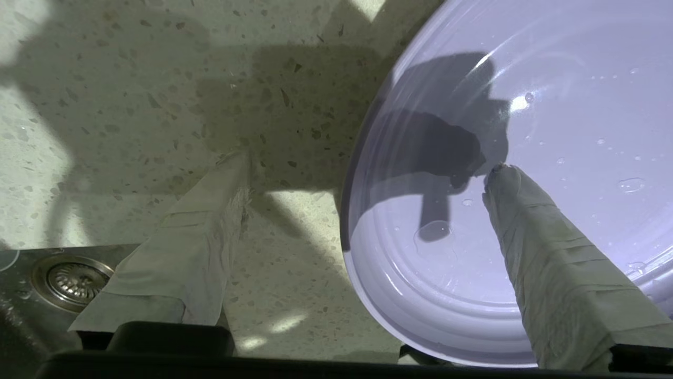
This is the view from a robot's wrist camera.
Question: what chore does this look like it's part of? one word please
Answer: washing

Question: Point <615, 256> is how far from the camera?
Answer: Around 16.9 cm.

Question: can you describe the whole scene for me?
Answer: two gripper fingers wrapped in pale material reach over a speckled counter, with one of them over a big round lilac container that looks wet inside. a metal sink drain shows at the lower left, and dark shadows fall across the counter and the container.

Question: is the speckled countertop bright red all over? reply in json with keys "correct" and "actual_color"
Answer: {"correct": false, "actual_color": "beige-grey"}

